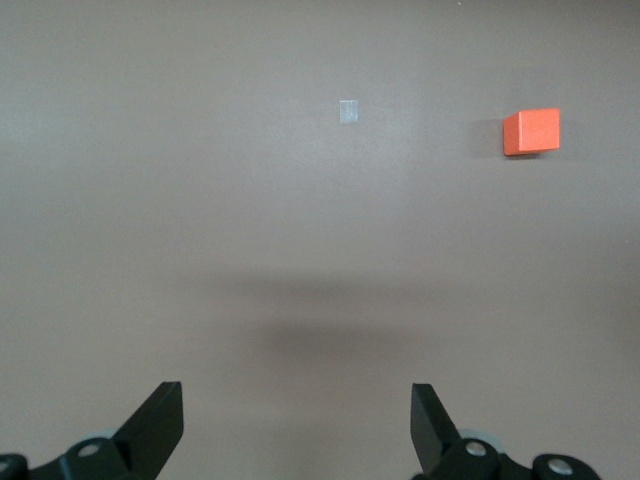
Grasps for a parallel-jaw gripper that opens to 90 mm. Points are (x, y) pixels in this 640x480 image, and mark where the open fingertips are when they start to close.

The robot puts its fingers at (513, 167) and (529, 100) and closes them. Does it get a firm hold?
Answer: Yes

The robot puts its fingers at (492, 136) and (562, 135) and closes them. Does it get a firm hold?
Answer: Yes

